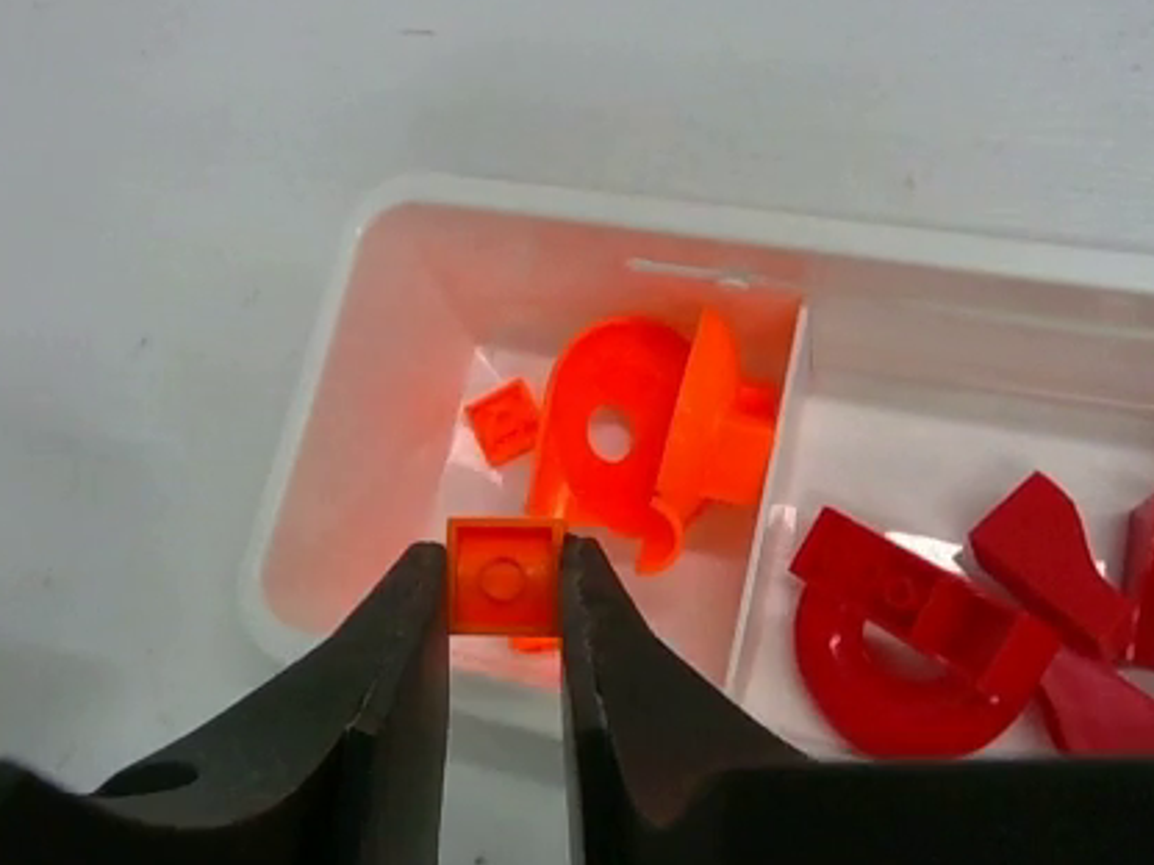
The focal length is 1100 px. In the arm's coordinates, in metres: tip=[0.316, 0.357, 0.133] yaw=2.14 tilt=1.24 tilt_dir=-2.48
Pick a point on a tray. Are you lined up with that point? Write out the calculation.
Tray: pixel (312, 478)
Spot straight below the gripper: (507, 565)
Offset right in the image ~ -0.053 m
Offset up in the image ~ 0.030 m
Image right, in the arm's axes = (cos(yaw), sin(yaw)) = (cos(2.14), sin(2.14)) = (-0.539, 0.842)
Image up, in the arm's axes = (-sin(yaw), cos(yaw)) = (-0.842, -0.539)
Move = offset right * image right + offset up * image up = -0.053 * (-0.539, 0.842) + 0.030 * (-0.842, -0.539) = (0.003, -0.061) m
Target = tip + move = (0.316, 0.357) + (0.003, -0.061) = (0.319, 0.296) m
Distance to move = sqrt(0.003**2 + (-0.061)**2) = 0.061 m
Lined up (within 0.02 m)? 0.061 >= 0.02, so no
